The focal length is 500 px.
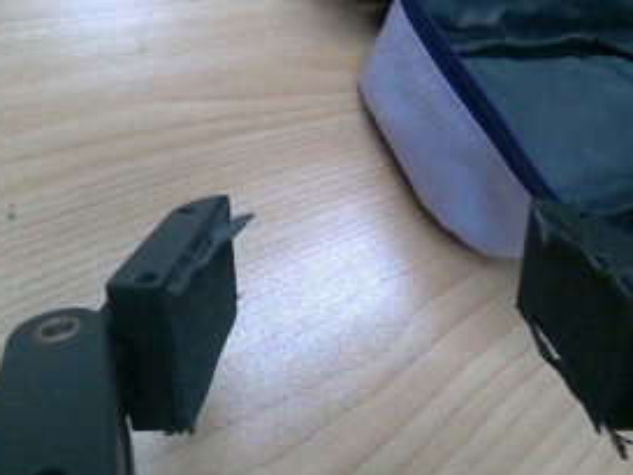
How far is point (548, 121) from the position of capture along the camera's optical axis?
206mm

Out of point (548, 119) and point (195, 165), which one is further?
point (548, 119)

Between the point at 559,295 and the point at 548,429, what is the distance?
0.253ft

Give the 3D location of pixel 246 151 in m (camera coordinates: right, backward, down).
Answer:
(-0.024, -0.175, -0.030)

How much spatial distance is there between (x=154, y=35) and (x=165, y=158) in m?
0.060

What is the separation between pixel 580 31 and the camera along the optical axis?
24.0 centimetres

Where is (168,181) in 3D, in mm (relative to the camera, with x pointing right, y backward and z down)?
(-47, -163, -18)

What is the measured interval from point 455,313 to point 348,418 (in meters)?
0.049

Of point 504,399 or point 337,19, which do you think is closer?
point 504,399

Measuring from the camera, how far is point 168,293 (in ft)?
0.243

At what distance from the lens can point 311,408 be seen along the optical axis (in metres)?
0.135

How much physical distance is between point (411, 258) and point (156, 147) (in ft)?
0.302

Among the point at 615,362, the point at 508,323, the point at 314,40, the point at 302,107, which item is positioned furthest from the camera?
the point at 314,40

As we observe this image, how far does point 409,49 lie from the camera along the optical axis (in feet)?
0.555

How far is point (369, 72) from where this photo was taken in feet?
0.629

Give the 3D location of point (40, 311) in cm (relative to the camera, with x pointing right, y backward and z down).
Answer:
(-7.2, -13.5, 1.9)

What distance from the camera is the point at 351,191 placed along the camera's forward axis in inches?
6.93

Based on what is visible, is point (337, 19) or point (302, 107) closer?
point (302, 107)

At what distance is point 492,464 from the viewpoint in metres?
0.137

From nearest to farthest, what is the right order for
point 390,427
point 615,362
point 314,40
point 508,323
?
point 615,362 → point 390,427 → point 508,323 → point 314,40

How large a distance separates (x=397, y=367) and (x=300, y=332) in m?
0.030

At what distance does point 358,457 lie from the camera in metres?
0.131

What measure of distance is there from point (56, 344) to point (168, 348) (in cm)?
1.5
